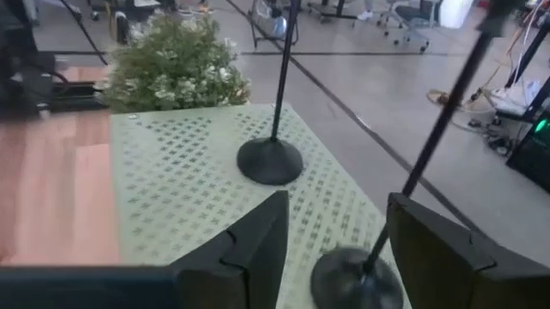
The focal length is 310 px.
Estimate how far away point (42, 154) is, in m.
0.452
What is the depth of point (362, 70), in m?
3.348
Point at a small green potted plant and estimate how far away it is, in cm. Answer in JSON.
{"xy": [172, 71], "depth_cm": 38.3}
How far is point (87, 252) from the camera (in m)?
0.351
